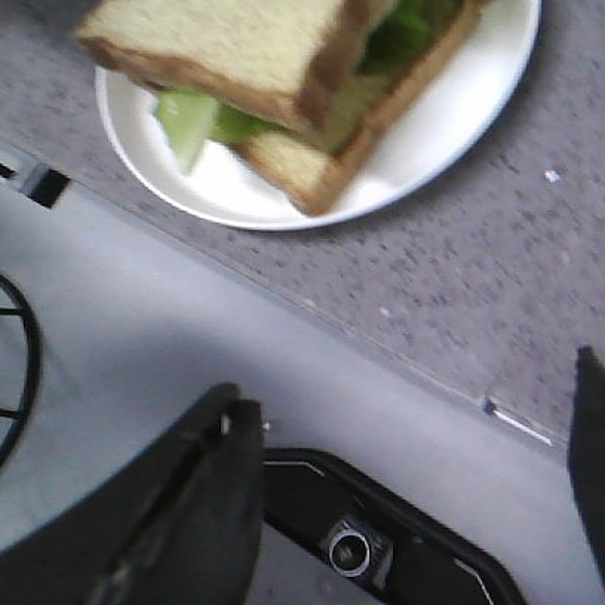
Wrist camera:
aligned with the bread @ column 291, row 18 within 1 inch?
nope
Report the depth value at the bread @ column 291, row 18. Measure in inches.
9.2 inches
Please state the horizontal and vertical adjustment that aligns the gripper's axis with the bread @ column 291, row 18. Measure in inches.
left: 1.5 inches, up: 2.1 inches
